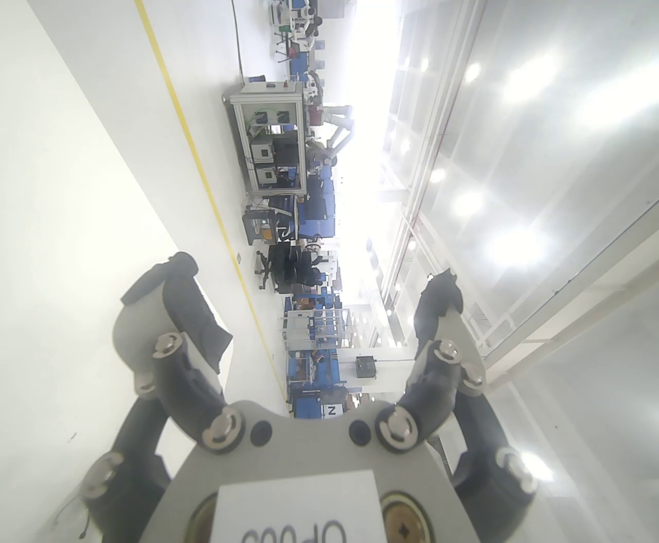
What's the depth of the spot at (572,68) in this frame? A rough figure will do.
Roughly 2.7 m.
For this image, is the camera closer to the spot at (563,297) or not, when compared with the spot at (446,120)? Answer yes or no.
Yes.
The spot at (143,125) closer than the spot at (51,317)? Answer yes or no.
No.
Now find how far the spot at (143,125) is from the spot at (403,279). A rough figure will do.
Roughly 6.7 m.
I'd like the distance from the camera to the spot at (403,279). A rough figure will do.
Roughly 6.9 m.
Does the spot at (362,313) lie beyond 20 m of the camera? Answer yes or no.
No.
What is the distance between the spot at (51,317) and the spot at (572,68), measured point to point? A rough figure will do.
Roughly 4.8 m.
